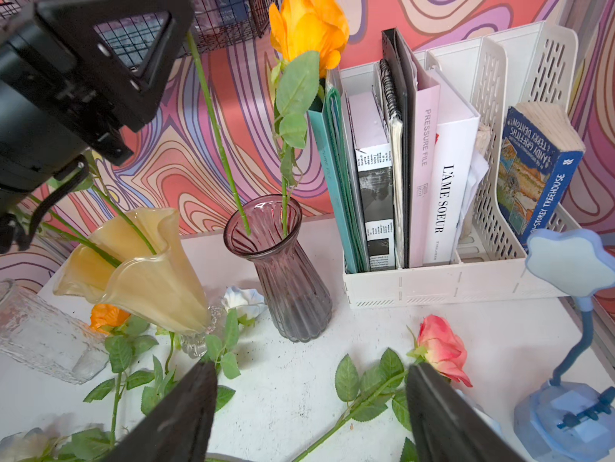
Operator: teleop check: sideways distance from claw to the file rack at (439, 280) (cm)? Digits only. Positive means right.
Robot: 17.7
Operator: teleop check: sideways distance from claw to the smoky purple vase at (288, 280) (cm)? Digits only. Count right as positive.
Robot: -4.0
Operator: Along the gripper's pointing direction, would the file rack at (439, 280) lie beyond a 10 centimeters advance? True or false?
Robot: True.
Operator: What's the approach distance from the fingertips to the smoky purple vase at (288, 280) (cm)? Digits only.
Robot: 21.6
